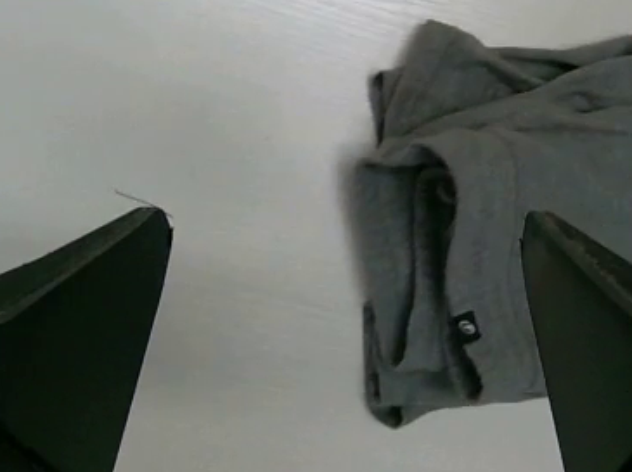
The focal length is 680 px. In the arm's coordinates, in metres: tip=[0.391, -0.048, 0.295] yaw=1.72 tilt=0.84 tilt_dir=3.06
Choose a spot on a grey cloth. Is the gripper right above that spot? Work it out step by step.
Grey cloth: pixel (599, 135)
Spot straight below the gripper: (246, 141)
Gap right in the picture ≈ 0.225 m
Gap up in the picture ≈ 0.004 m
Picture right, in the arm's axes = (cos(yaw), sin(yaw)) = (cos(1.72), sin(1.72)) = (-0.149, 0.989)
Picture up, in the arm's axes = (-sin(yaw), cos(yaw)) = (-0.989, -0.149)
Move = gap right · picture right + gap up · picture up = 0.225 · (-0.149, 0.989) + 0.004 · (-0.989, -0.149) = (-0.037, 0.222) m
New position = tip + move = (0.391, -0.048) + (-0.037, 0.222) = (0.354, 0.174) m
Distance to move = √((-0.037)² + 0.222²) = 0.225 m
Lined up (within 0.02 m)? 0.225 ≥ 0.02, so no
